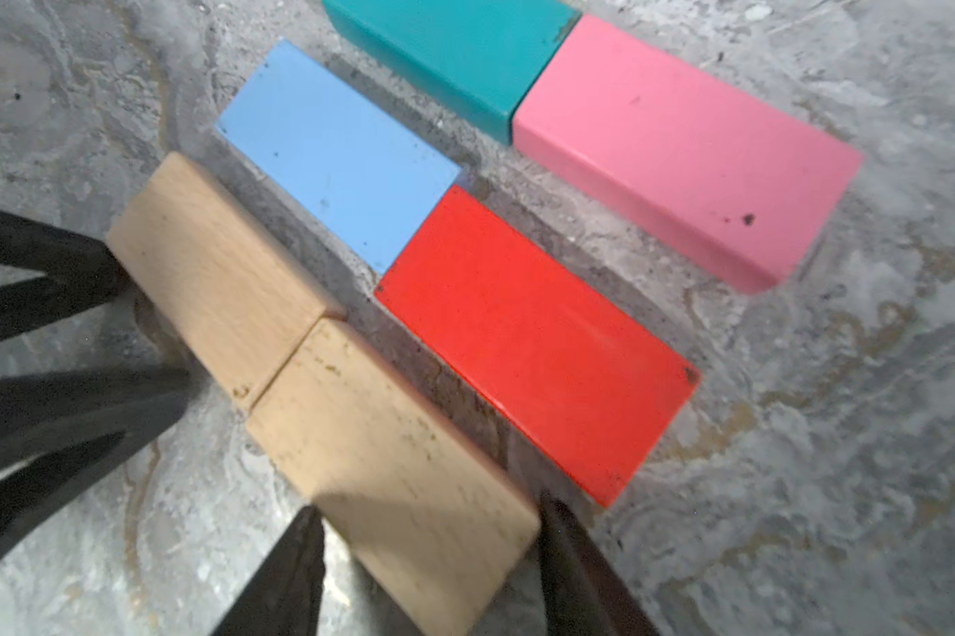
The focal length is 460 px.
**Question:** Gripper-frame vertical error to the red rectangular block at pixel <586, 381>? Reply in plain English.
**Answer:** Relative to where the jaws point in the wrist view, the red rectangular block at pixel <586, 381> is 3.1 cm up.

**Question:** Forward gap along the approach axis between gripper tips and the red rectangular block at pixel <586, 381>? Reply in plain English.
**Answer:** The gripper's remaining advance to be level with the red rectangular block at pixel <586, 381> is 0.6 cm.

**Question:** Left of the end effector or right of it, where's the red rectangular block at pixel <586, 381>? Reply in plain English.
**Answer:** With the gripper as reference, the red rectangular block at pixel <586, 381> sits to the right.

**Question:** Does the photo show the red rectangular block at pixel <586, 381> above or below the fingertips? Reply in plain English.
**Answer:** In the photo, the red rectangular block at pixel <586, 381> is above the fingertips.

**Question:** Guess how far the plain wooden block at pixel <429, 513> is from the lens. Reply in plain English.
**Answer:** Along the camera's viewing axis, the plain wooden block at pixel <429, 513> is 10.0 cm out.

